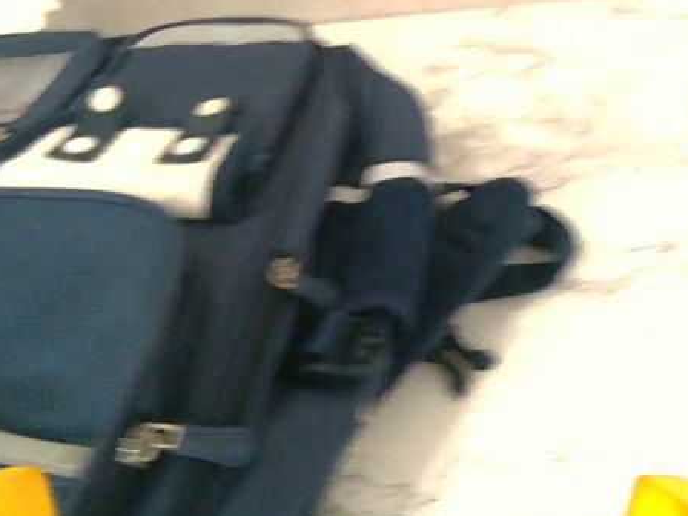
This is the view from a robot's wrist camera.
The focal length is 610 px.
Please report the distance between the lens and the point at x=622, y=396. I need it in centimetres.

Around 29.5 cm.

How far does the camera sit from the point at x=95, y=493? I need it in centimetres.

Around 17.9 cm.

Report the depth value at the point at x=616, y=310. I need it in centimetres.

Around 32.1 cm.

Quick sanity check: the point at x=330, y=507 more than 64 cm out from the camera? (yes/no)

No.

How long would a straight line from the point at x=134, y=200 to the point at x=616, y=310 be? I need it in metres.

Around 0.248 m.

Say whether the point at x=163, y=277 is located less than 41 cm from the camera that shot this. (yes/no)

Yes.

